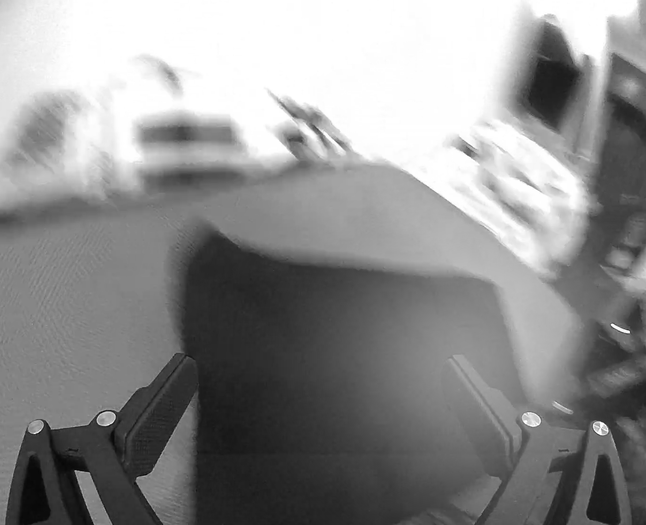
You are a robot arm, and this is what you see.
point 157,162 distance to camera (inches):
14
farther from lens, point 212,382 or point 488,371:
point 488,371
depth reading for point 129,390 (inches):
7
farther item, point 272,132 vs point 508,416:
point 272,132
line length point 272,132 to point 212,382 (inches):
17
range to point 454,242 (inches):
18
